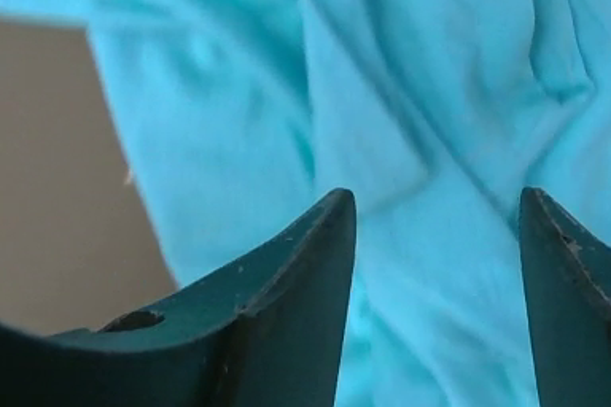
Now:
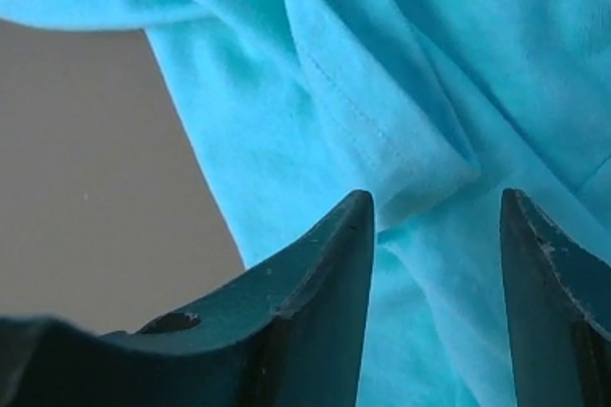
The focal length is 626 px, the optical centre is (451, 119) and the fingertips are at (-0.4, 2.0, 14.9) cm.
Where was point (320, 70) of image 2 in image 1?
[328, 95]
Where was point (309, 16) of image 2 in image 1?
[324, 52]
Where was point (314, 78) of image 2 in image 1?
[321, 100]
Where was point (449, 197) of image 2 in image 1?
[406, 195]
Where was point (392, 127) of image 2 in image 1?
[375, 141]
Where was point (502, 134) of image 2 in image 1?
[439, 150]
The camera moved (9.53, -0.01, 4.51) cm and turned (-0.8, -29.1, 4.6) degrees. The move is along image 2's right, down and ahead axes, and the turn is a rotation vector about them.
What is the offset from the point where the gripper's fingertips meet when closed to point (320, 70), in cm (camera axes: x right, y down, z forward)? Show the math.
In image 1: (328, 95)
Lens distortion: small
Without the rotation = (328, 95) rotated by (0.8, 29.1, -4.6) degrees = (652, 82)
Disparity in x = 652 - 320 = 332 px
Pixels from centre = 652 - 451 = 201 px
Depth = (focal length * move right - pixels from centre * move ahead) / disparity = (626 * 9.53 - 201 * 4.51) / 332 = (5965.78 - 906.51) / 332 = 5059.27 / 332 = 15.2 cm
Right of the camera = (x - centre x) * depth / focal length = (320 - 451) * 15.2 / 626 = -3.2 cm
Down from the camera = (y - centre y) * depth / focal length = (70 - 119) * 15.2 / 626 = -1.2 cm
Offset = (right, down, depth) - fingertips = (-3.2, -1.2, 15.2) - (-0.4, 2.0, 14.9) = (-2.8, -3.2, 0.3) cm
Between the fingers? no
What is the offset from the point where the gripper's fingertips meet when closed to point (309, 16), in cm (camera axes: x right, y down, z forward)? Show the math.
In image 1: (324, 52)
Lens distortion: small
Without the rotation = (324, 52) rotated by (0.8, 29.1, -4.6) degrees = (644, 39)
Disparity in x = 644 - 309 = 335 px
Pixels from centre = 644 - 451 = 193 px
Depth = (focal length * move right - pixels from centre * move ahead) / disparity = (626 * 9.53 - 193 * 4.51) / 335 = (5965.78 - 870.43) / 335 = 5095.35 / 335 = 15.2 cm
Right of the camera = (x - centre x) * depth / focal length = (309 - 451) * 15.2 / 626 = -3.4 cm
Down from the camera = (y - centre y) * depth / focal length = (16 - 119) * 15.2 / 626 = -2.5 cm
Offset = (right, down, depth) - fingertips = (-3.4, -2.5, 15.2) - (-0.4, 2.0, 14.9) = (-3.0, -4.5, 0.3) cm
Between the fingers? no
